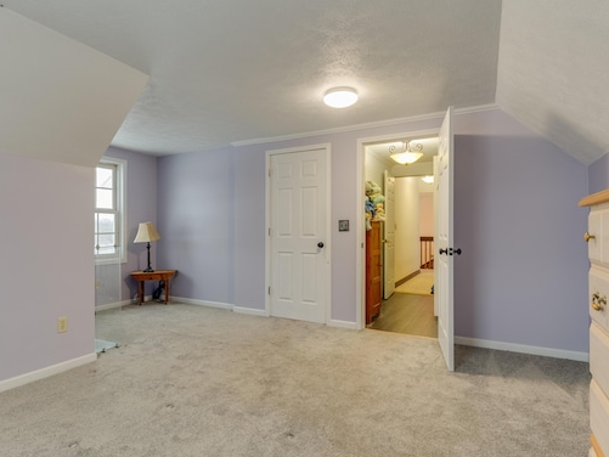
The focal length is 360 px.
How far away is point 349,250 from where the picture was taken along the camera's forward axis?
404cm

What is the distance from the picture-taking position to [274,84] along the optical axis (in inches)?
112

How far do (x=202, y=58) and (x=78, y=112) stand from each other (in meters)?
0.98

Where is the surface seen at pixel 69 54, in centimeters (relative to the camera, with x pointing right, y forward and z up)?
(-145, 213, 108)

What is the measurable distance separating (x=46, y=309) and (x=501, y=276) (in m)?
3.85

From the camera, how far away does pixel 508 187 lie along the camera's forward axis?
133 inches

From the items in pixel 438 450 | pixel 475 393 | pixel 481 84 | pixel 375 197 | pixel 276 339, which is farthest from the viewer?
pixel 375 197

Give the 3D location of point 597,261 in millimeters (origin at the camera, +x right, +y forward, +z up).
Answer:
(863, 1124, -101)

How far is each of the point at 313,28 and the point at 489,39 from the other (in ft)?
3.49

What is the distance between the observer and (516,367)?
9.63 ft

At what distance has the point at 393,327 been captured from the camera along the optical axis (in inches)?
161

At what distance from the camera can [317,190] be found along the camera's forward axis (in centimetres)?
424

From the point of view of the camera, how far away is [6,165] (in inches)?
93.1

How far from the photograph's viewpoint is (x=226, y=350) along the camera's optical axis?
3174 mm

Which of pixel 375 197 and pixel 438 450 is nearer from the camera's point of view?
pixel 438 450

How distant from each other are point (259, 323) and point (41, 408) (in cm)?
233

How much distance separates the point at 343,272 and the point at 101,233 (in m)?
3.44

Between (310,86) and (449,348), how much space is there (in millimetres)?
2304

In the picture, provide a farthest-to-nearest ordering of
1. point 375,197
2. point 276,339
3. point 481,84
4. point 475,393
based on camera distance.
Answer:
1. point 375,197
2. point 276,339
3. point 481,84
4. point 475,393

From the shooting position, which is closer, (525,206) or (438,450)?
(438,450)

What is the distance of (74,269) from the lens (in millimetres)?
2796

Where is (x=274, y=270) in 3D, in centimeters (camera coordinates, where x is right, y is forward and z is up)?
(-40, 449, -54)
